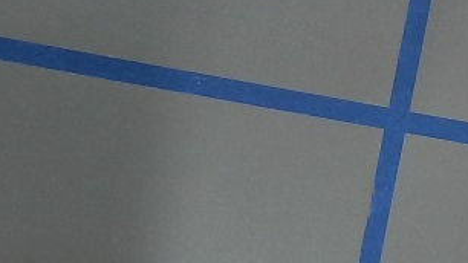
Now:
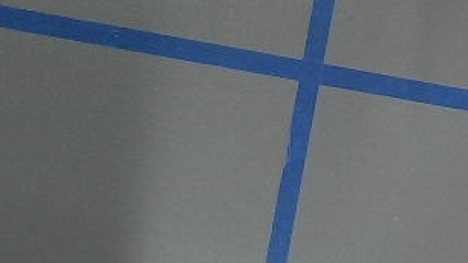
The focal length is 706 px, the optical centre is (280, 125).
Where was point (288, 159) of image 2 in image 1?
[372, 210]
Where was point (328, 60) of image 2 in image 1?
[414, 108]
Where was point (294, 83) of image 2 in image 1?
[378, 131]
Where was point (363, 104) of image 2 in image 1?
[449, 153]
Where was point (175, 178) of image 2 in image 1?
[257, 228]
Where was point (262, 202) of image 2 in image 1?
[345, 253]
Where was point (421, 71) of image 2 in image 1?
out of view
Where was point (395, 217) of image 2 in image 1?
out of view
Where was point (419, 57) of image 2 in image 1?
out of view
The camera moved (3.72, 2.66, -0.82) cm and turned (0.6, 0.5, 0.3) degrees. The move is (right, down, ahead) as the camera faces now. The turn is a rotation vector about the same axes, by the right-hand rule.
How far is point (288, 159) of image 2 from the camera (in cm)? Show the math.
In image 1: (372, 210)
Lens distortion: small
With the camera's turn undone = (372, 210) rotated by (-0.6, -0.5, -0.3) degrees = (366, 217)
Shift in x = 366 − 288 = 78 px
Pixels from centre = 366 − 280 = 86 px
Depth = (focal length × move right − pixels from centre × move ahead) / shift = (706 × 3.72 − 86 × (-0.82)) / 78 = (2626.32 − (-70.52)) / 78 = 2696.84 / 78 = 34.6 cm
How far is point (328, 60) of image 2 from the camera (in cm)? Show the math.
In image 1: (414, 108)
Lens distortion: small
With the camera's turn undone = (414, 108) rotated by (-0.6, -0.5, -0.3) degrees = (408, 115)
Shift in x = 408 − 328 = 80 px
Pixels from centre = 408 − 280 = 128 px
Depth = (focal length × move right − pixels from centre × move ahead) / shift = (706 × 3.72 − 128 × (-0.82)) / 80 = (2626.32 − (-104.96)) / 80 = 2731.28 / 80 = 34.1 cm
